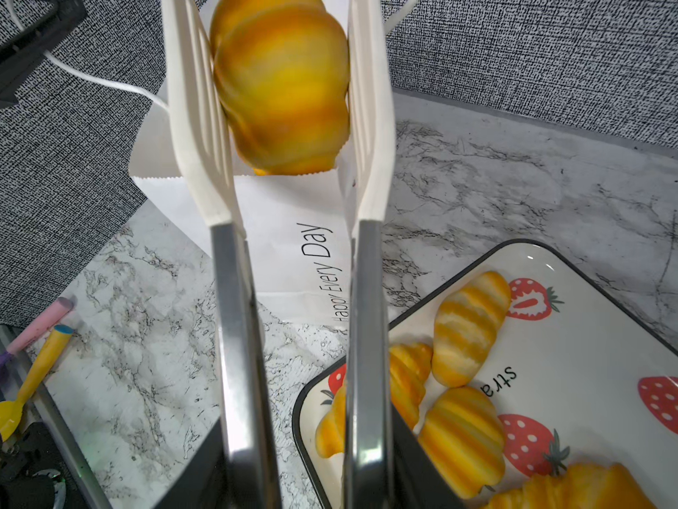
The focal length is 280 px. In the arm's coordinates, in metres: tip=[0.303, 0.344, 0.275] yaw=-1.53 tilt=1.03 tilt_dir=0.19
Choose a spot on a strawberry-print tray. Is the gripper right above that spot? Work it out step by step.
Strawberry-print tray: pixel (597, 395)
Where the gripper would land: (309, 407)
Error right in the picture: about 0.223 m
Error up in the picture: about 0.019 m
Picture right, in the arm's axes = (cos(yaw), sin(yaw)) = (cos(-1.53), sin(-1.53)) = (0.041, -0.999)
Picture up, in the arm's axes = (-sin(yaw), cos(yaw)) = (0.999, 0.041)
Move = error right * picture right + error up * picture up = 0.223 * (0.041, -0.999) + 0.019 * (0.999, 0.041) = (0.028, -0.222) m
Target = tip + move = (0.303, 0.344) + (0.028, -0.222) = (0.331, 0.122) m
Distance to move = sqrt(0.028^2 + (-0.222)^2) = 0.224 m
Lined up (within 0.02 m)? 0.224 >= 0.02, so no
